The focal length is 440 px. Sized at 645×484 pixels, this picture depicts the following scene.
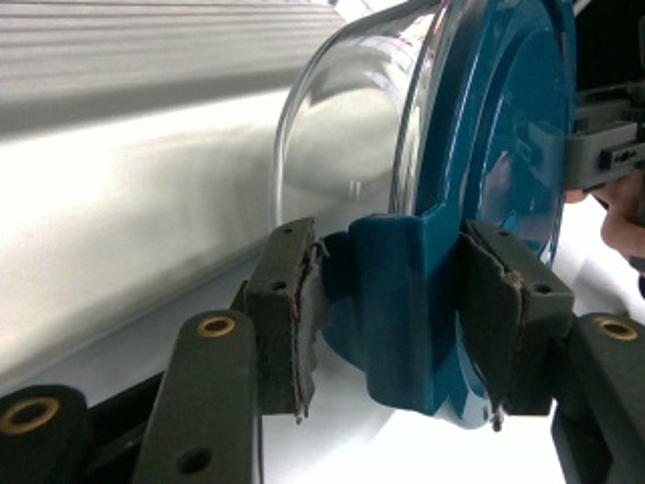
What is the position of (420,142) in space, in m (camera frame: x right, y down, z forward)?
(0.021, -0.022, 0.093)

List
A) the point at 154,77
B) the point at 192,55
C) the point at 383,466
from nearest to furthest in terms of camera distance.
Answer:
the point at 383,466, the point at 154,77, the point at 192,55

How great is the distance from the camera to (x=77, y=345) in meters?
0.14

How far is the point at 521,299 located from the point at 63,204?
15.5 centimetres

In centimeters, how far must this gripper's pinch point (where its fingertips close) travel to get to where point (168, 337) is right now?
9.4

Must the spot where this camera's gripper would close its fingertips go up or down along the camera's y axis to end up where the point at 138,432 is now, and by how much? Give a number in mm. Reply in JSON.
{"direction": "down", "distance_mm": 19}

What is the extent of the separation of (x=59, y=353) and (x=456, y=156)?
13.2cm

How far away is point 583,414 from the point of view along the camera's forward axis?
6.3 cm

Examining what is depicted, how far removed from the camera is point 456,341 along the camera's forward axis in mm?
107

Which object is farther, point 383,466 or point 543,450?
point 543,450

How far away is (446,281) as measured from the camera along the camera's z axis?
9.6 centimetres

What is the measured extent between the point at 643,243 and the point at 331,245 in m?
0.22

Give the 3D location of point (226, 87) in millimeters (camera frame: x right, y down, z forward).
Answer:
(-51, -83, 239)

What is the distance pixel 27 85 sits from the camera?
0.18 metres

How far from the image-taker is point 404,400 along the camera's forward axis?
103 mm

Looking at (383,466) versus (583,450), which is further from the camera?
(383,466)

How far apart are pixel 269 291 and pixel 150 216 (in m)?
0.12

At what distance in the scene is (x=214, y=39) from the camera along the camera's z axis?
0.839 feet

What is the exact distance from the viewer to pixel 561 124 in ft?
0.59

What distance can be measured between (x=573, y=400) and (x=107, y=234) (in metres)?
0.15

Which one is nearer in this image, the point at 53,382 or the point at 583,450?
the point at 583,450

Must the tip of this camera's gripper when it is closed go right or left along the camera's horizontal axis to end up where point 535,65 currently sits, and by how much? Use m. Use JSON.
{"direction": "right", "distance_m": 0.060}

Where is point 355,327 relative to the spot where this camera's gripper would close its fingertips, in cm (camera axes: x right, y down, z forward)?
(-0.7, 1.6, 0.6)

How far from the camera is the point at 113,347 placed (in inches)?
6.02

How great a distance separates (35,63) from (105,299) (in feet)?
0.36

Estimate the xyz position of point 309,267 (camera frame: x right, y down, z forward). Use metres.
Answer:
(-0.003, 0.005, 0.090)

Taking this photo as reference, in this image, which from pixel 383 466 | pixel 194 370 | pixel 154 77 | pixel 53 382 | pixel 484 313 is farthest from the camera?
pixel 154 77
